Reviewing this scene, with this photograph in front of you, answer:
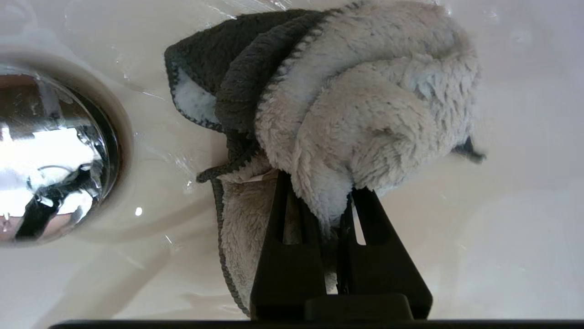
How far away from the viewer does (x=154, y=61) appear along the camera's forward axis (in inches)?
5.14

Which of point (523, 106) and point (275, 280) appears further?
point (523, 106)

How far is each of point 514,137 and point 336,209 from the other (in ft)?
0.374

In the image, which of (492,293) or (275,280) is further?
(492,293)

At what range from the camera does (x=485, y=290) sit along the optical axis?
0.164 meters

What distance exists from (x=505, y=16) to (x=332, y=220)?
126mm

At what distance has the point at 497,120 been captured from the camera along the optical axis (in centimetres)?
14.7

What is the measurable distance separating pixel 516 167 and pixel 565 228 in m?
0.040

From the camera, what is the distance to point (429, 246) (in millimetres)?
162

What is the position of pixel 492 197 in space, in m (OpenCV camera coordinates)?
(0.106, 0.015, 0.156)

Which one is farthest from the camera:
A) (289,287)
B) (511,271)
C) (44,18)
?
(511,271)

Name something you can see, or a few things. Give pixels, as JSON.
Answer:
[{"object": "towel", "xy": [364, 91]}]

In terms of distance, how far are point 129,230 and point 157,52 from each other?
0.083 metres

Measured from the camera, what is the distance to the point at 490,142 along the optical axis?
15.0cm

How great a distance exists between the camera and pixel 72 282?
0.456 feet

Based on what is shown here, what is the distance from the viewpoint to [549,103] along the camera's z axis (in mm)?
140

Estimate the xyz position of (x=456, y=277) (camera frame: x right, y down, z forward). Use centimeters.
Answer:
(9.2, 6.1, 16.5)

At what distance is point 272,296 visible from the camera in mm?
70
